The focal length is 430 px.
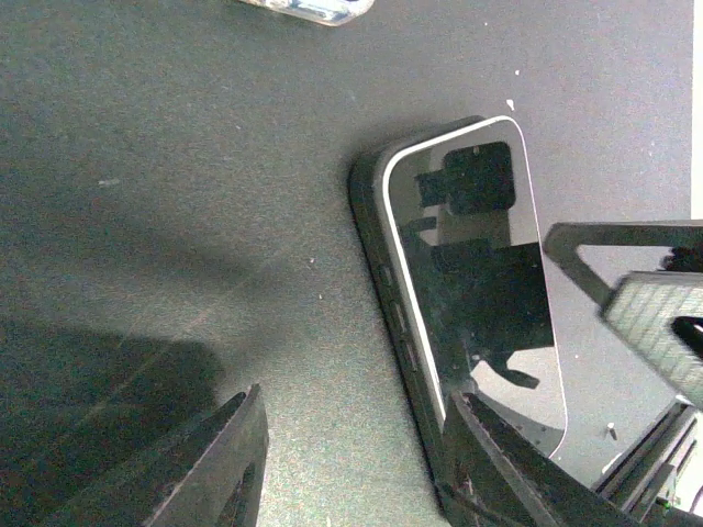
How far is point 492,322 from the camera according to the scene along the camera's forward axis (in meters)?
0.16

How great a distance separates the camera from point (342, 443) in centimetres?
12.8

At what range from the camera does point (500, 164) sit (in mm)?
161

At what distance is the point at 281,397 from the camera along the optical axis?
11.2 cm

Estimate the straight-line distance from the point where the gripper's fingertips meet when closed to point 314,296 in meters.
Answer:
0.04

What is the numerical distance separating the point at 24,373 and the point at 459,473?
8.2 cm

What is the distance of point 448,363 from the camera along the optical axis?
143 mm

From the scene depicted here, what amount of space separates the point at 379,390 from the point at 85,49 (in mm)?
116

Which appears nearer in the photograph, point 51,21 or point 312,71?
point 51,21

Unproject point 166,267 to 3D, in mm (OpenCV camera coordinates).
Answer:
(-40, 0, 91)

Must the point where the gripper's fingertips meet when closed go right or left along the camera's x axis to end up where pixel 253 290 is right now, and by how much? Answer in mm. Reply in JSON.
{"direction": "left", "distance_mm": 25}

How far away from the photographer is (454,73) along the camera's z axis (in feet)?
0.54

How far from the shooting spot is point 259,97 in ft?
0.35

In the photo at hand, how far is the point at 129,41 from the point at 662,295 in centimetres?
14.2

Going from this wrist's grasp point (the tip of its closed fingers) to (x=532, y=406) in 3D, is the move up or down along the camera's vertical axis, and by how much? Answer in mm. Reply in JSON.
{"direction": "down", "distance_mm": 29}

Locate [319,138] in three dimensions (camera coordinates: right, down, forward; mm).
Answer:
(-9, -36, 120)

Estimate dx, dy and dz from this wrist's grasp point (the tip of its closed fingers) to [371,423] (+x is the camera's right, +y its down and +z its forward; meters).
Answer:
(0.006, 0.016, 0.041)

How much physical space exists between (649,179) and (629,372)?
6.98 inches

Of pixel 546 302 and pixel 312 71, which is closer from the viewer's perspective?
pixel 312 71

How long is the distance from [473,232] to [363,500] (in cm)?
9.5

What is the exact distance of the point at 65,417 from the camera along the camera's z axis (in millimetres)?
79

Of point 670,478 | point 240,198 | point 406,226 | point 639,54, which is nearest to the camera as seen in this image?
point 240,198

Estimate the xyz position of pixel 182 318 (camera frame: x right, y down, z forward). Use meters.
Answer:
(-0.037, 0.011, 0.094)

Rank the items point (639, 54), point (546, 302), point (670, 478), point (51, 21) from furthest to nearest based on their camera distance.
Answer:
point (670, 478) → point (639, 54) → point (546, 302) → point (51, 21)

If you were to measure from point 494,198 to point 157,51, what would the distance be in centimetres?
11.9

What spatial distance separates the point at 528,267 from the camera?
0.18m

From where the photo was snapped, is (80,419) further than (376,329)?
No
